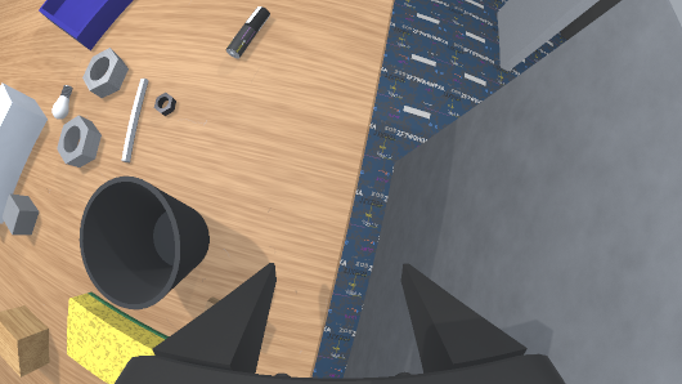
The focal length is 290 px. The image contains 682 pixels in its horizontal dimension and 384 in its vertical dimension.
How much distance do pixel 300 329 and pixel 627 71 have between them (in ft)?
1.358

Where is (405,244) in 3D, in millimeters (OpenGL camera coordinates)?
(190, -155, -843)

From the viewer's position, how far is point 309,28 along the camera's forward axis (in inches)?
8.82

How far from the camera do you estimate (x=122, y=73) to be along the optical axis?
0.196m

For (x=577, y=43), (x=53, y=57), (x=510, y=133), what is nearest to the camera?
(x=53, y=57)

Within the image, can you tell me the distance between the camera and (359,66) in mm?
225

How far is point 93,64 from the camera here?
0.589ft

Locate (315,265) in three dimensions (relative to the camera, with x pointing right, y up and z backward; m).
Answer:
(-0.018, -0.054, -0.205)

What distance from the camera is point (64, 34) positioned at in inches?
7.72

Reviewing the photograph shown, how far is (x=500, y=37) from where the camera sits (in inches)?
52.88

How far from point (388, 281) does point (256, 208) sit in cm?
78.1

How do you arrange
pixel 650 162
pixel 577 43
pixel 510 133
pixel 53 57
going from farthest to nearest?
pixel 510 133
pixel 577 43
pixel 53 57
pixel 650 162

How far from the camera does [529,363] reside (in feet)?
0.205

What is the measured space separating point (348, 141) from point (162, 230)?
0.518ft

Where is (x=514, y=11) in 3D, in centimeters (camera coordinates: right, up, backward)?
(95.8, 97.3, -117.6)

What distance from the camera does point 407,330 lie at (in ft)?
2.110

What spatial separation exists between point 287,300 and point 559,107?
40.4cm

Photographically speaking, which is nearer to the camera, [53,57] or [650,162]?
[650,162]

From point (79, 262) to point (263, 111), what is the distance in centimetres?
21.6

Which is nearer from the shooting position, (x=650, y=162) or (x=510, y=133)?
(x=650, y=162)

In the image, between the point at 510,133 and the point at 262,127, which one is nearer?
the point at 262,127

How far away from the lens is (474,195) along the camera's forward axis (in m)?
0.514

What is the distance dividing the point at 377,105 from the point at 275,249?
3.669ft
